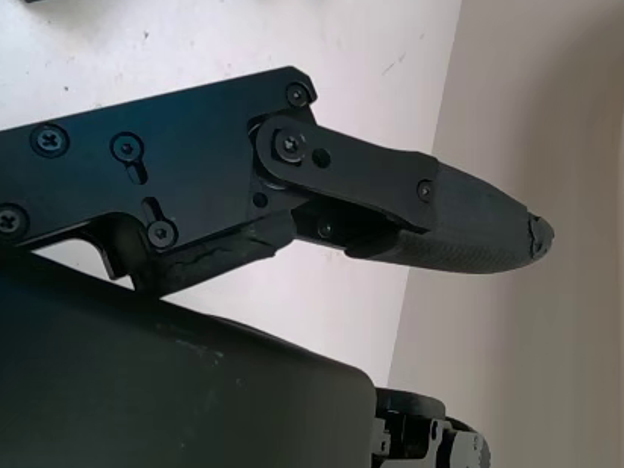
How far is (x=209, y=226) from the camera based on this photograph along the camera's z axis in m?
0.083

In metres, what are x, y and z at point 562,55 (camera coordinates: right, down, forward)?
(0.417, -0.297, 0.965)

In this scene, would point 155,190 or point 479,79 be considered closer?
point 155,190

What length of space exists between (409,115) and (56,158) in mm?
659

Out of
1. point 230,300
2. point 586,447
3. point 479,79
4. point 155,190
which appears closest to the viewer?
point 155,190

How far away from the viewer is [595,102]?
90.2cm

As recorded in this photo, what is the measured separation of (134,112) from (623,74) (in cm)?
100.4

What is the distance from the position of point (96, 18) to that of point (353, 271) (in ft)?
1.114

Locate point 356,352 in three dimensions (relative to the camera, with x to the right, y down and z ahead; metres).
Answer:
(0.043, 0.111, 0.564)

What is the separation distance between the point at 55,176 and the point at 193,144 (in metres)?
0.019

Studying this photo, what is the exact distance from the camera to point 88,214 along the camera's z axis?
75mm

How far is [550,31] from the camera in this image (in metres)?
0.999

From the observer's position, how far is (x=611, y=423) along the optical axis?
0.671 meters

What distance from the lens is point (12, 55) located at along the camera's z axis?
0.720ft

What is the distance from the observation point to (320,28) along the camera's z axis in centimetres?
46.2

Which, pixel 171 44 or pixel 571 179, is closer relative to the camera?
pixel 171 44

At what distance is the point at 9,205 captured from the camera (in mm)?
71

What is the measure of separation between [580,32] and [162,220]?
3.507 ft

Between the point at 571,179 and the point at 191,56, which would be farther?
the point at 571,179

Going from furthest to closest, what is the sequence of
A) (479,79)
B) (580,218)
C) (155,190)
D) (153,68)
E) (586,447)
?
(479,79) > (580,218) > (586,447) > (153,68) > (155,190)

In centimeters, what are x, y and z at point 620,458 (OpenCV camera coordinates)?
(33.4, 24.3, 63.2)

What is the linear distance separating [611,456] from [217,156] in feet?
2.350

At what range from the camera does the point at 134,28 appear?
0.275 metres
